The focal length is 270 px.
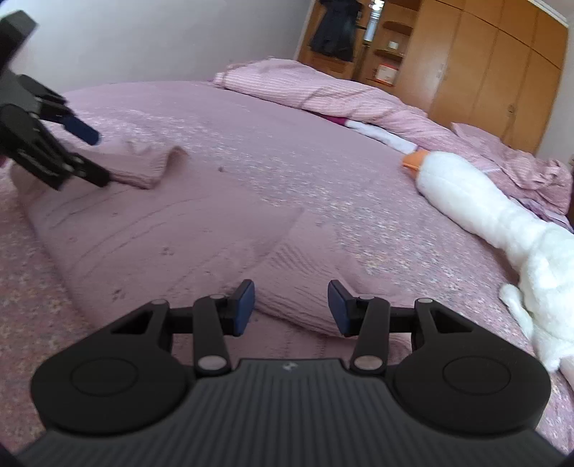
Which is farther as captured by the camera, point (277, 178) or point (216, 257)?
point (277, 178)

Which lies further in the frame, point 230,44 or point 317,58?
point 317,58

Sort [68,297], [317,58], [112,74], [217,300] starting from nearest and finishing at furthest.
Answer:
[217,300] → [68,297] → [112,74] → [317,58]

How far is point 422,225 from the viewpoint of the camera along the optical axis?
400mm

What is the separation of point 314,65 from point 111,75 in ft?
8.451

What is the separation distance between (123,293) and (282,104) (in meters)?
1.027

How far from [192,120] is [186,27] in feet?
6.315

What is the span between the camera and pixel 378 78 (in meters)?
2.511

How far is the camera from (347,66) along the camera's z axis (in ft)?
9.252

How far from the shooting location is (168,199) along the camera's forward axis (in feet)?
0.752

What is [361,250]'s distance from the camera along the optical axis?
30.1 centimetres

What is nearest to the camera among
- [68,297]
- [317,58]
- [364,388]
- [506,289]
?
[364,388]

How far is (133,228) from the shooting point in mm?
178

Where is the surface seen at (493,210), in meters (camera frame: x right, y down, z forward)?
(0.368, -0.023, 0.381)

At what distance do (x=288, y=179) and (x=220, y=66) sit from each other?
2465 mm

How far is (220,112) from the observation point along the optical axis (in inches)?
26.02

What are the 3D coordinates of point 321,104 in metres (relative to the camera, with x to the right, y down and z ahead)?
(0.123, -0.477, 0.997)

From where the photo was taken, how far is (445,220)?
1.502 ft

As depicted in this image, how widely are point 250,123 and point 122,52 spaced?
167.1 cm

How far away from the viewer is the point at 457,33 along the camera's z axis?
1694mm

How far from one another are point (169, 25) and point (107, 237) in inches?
89.13

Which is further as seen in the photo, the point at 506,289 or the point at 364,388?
the point at 506,289

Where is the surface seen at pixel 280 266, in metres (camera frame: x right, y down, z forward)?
(-0.007, 0.031, 0.188)
